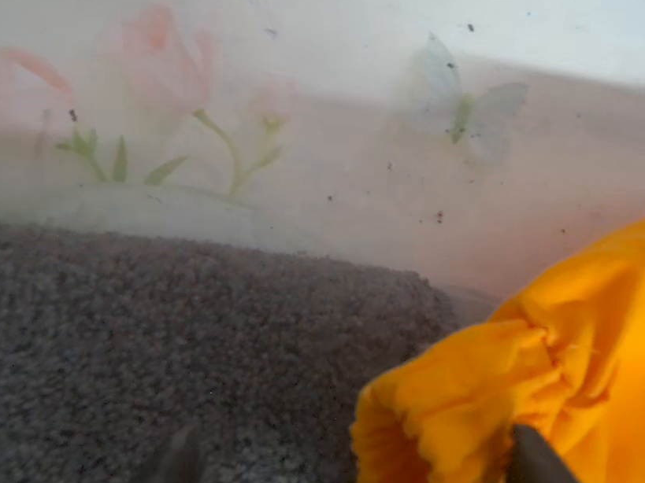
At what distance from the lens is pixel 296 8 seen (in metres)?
0.155

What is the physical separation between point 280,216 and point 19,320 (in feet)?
0.222

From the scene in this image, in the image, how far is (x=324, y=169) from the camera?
157 millimetres

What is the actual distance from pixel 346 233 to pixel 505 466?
77mm

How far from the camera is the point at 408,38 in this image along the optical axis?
164mm

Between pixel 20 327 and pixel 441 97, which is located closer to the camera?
pixel 20 327

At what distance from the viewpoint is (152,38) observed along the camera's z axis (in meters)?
0.146

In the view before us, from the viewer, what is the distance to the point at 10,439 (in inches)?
4.27

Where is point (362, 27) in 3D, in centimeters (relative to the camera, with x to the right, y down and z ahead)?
(1.3, -6.4, 16.0)

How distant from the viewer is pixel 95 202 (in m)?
0.142

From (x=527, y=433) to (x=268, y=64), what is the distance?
0.112 metres

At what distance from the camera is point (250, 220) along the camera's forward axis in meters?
0.152

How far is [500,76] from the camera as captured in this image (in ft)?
0.563

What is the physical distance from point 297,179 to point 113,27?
0.064m

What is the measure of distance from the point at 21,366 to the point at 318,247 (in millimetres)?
76

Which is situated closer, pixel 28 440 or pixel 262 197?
pixel 28 440

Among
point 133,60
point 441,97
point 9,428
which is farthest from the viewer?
point 441,97

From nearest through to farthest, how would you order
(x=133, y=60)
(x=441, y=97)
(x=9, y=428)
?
1. (x=9, y=428)
2. (x=133, y=60)
3. (x=441, y=97)

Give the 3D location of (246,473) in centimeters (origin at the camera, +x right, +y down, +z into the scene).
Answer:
(-1.5, 4.4, 11.8)

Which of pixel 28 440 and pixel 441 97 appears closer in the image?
pixel 28 440

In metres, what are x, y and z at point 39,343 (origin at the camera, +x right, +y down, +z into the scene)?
(-0.054, 0.017, 0.110)

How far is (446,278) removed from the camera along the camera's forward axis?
0.544 ft
